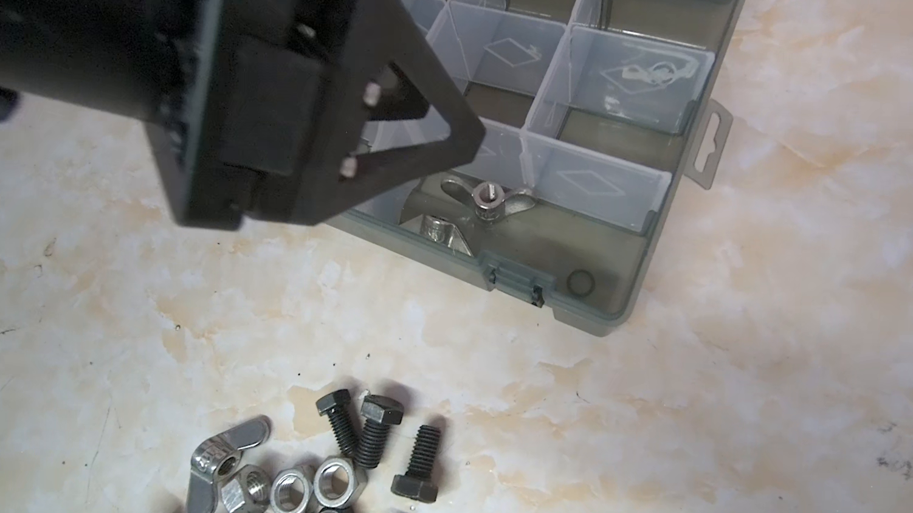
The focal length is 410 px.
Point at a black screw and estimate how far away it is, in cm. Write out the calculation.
Location: (330, 404)
Edge pixels: (332, 392), (341, 453)
Apparent span = sqrt((341 - 332)^2 + (453 - 392)^2) = 62 px
True span ≈ 3.2 cm
Distance = focal length * true span / apparent span = 410 * 3.2 / 62 = 21.2 cm
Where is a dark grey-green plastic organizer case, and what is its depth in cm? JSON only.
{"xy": [581, 55], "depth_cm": 22.2}
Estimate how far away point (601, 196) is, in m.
0.215
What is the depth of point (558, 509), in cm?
20.6
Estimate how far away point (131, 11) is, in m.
0.086
